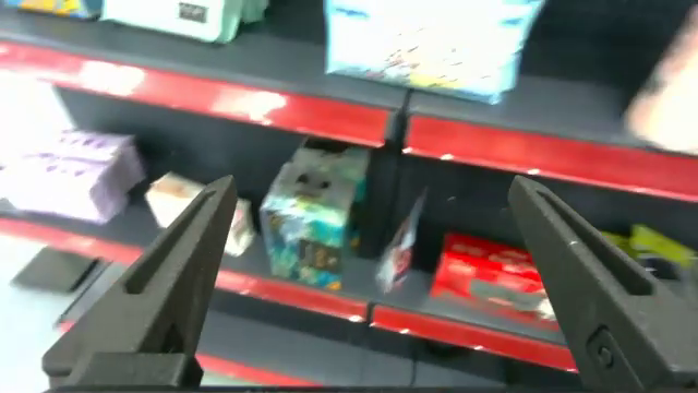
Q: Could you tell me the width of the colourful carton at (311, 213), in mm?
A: 140 millimetres
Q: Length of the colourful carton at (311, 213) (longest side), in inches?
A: 10.0 inches
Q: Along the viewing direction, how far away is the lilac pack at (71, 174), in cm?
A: 76.5 centimetres
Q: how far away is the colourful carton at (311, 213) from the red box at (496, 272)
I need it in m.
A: 0.323 metres
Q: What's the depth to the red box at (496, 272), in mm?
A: 596 millimetres
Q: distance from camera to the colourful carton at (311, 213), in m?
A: 0.552 metres
